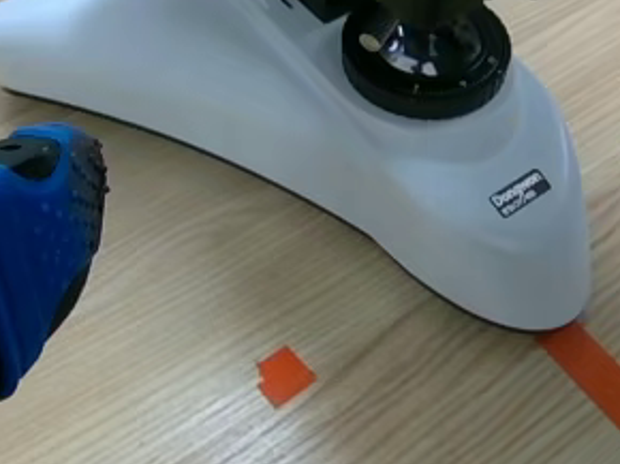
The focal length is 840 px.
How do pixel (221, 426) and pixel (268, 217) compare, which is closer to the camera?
pixel (221, 426)
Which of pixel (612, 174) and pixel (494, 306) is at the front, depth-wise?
pixel (494, 306)
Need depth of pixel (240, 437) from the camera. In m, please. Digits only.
0.318
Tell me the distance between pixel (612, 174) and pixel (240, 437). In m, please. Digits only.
0.206
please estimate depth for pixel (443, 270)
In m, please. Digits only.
0.319
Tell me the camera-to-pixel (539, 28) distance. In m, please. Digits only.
0.441
